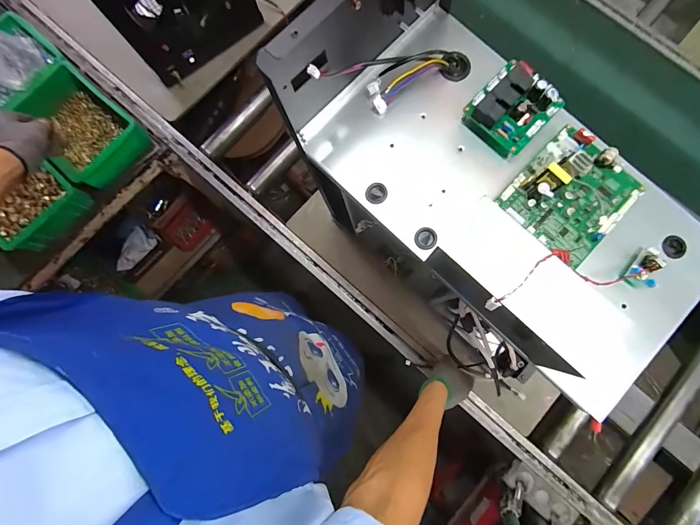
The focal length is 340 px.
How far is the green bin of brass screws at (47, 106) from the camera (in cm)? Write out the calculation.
Edge pixels: (35, 79), (124, 174)
Actual size ~ 28.9 cm
Apparent size = sqrt((124 - 35)**2 + (174 - 79)**2) = 130 px
Distance = focal length * actual size / apparent size = 340 * 28.9 / 130 = 75.6 cm
